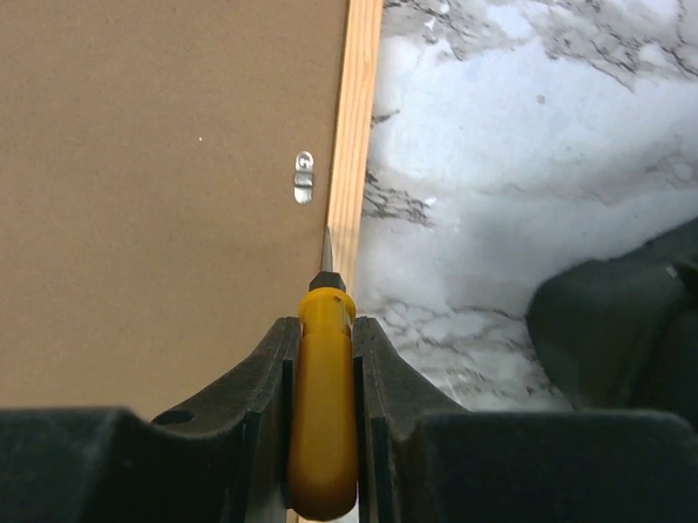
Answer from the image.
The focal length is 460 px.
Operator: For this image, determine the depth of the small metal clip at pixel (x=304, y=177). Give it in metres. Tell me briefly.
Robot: 0.218 meters.
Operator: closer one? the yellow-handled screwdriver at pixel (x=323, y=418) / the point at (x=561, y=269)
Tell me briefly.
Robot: Going with the yellow-handled screwdriver at pixel (x=323, y=418).
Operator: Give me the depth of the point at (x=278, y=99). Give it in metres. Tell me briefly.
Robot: 0.212 meters from the camera.
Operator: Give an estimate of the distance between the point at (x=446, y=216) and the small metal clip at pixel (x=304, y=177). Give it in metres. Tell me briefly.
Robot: About 0.074 meters.
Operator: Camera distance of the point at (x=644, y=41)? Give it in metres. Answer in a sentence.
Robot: It's roughly 0.226 meters from the lens.
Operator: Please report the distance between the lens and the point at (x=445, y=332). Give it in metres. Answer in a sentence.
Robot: The point at (x=445, y=332) sits about 0.241 meters away.
